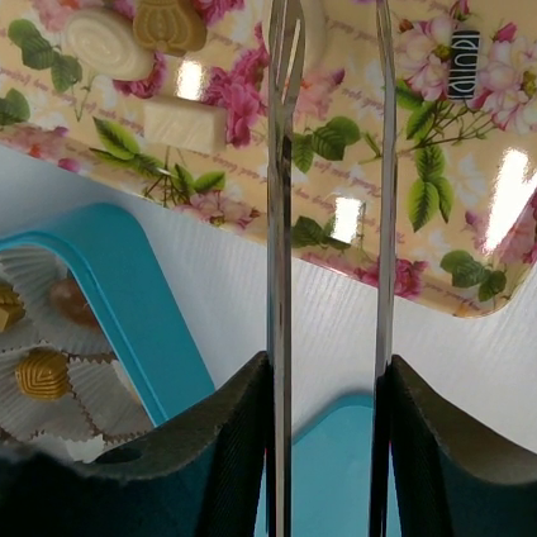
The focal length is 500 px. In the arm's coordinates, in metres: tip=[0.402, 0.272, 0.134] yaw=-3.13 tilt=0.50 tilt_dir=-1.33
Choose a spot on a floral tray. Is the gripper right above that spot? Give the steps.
Floral tray: pixel (494, 164)
Going straight down, the gripper lands at: (358, 260)
Error right in the image ≈ 0.061 m
Error up in the image ≈ 0.047 m
Image right, in the arm's axes = (cos(yaw), sin(yaw)) = (cos(-3.13), sin(-3.13)) = (-1.000, -0.012)
Image up, in the arm's axes = (-sin(yaw), cos(yaw)) = (0.012, -1.000)
Move = error right * image right + error up * image up = 0.061 * (-1.000, -0.012) + 0.047 * (0.012, -1.000) = (-0.060, -0.048) m
New position = tip + move = (0.402, 0.272) + (-0.060, -0.048) = (0.342, 0.224) m
Distance to move = sqrt((-0.060)^2 + (-0.048)^2) = 0.077 m
Lined up (within 0.02 m)? 0.077 >= 0.02, so no
